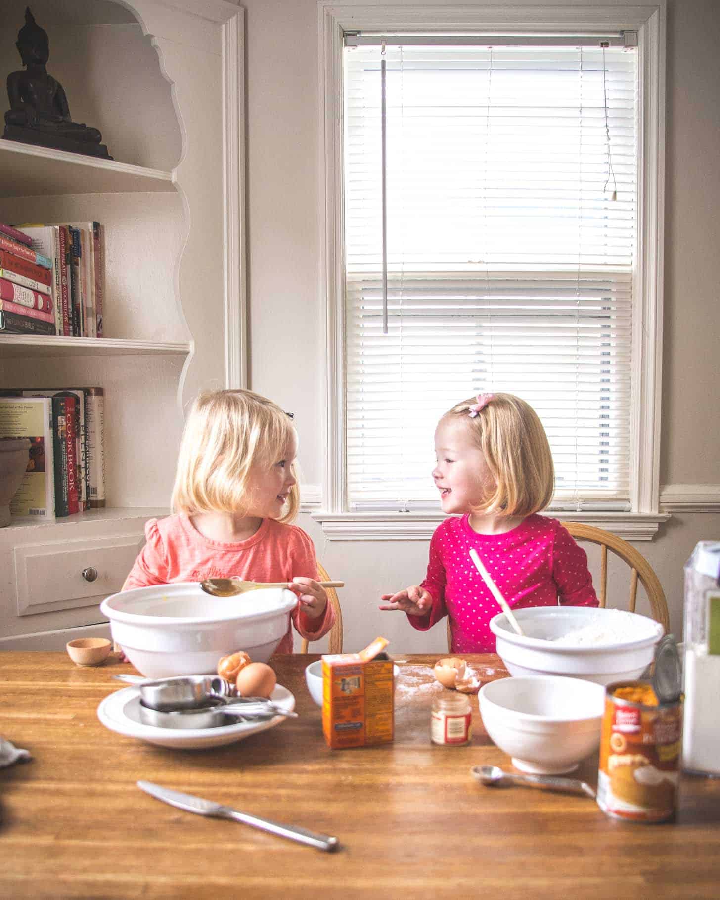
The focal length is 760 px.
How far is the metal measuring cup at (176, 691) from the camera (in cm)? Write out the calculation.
Edges: (118, 680), (225, 681)
Actual size ≈ 12.5 cm
Apparent size = √((225 - 118)² + (681 - 680)²) = 107 px
Distance from the camera = focal length · actual size / apparent size = 760 · 12.5 / 107 = 88.8 cm
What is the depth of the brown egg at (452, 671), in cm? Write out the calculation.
Edges: (433, 670), (465, 670)
Actual size ≈ 4.7 cm
Apparent size = 465 - 433 = 32 px
Distance from the camera = focal length · actual size / apparent size = 760 · 4.7 / 32 = 111.6 cm
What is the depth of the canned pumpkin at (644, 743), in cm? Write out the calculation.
Edges: (645, 682), (635, 821)
Actual size ≈ 13.2 cm
Apparent size = √((645 - 635)² + (821 - 682)²) = 139 px
Distance from the camera = focal length · actual size / apparent size = 760 · 13.2 / 139 = 72.2 cm
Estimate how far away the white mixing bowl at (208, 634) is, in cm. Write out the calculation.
Edges: (102, 613), (296, 598)
Actual size ≈ 25.7 cm
Apparent size = √((296 - 102)² + (613 - 598)²) = 195 px
Distance from the camera = focal length · actual size / apparent size = 760 · 25.7 / 195 = 100.2 cm
